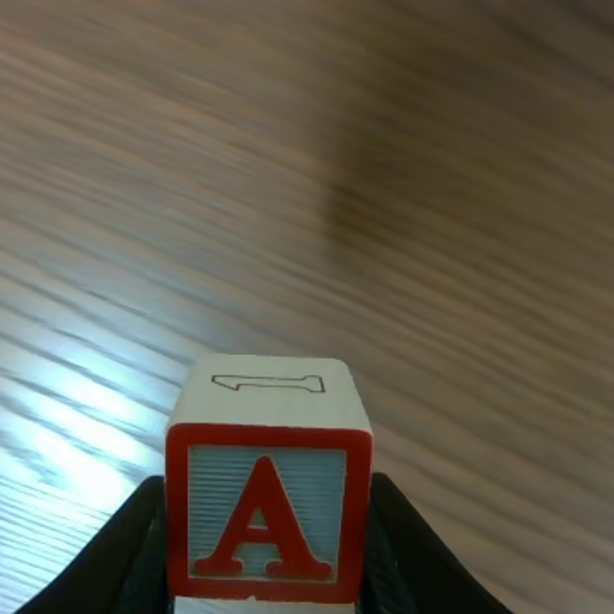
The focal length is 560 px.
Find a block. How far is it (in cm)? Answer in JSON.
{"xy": [268, 435], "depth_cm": 7.9}
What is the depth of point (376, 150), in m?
0.175
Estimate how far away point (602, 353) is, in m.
0.188
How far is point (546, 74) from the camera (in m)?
0.170
